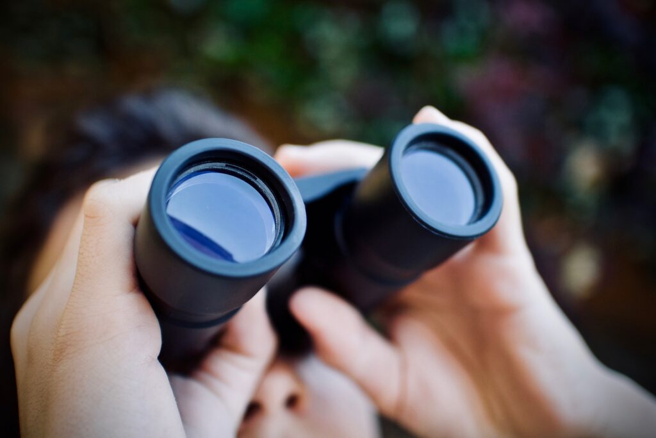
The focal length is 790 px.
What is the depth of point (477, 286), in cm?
41.3
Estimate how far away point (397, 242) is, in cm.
33.9
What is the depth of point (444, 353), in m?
0.441
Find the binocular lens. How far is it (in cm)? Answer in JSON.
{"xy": [223, 213], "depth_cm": 30.4}
